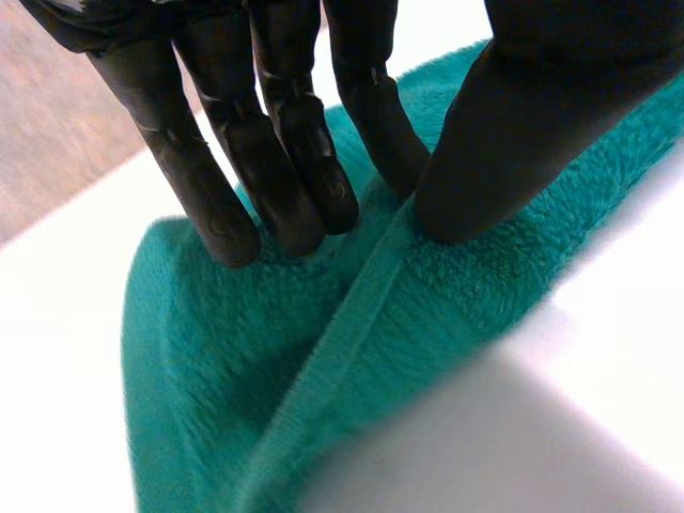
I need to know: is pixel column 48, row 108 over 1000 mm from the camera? nope
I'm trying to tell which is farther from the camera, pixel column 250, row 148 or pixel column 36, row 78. pixel column 36, row 78
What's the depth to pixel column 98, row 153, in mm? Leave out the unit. 563
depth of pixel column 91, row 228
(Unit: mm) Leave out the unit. 402
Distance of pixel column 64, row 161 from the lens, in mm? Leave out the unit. 548
